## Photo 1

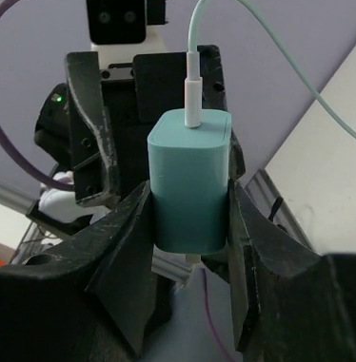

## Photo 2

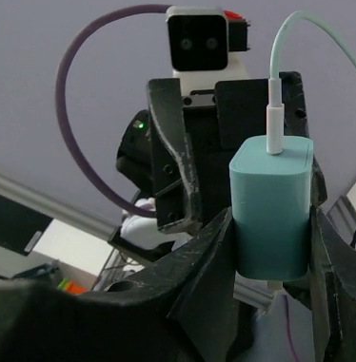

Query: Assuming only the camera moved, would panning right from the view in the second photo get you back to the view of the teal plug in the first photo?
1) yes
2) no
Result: 1)
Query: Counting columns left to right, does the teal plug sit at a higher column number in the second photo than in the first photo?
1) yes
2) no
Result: 1)
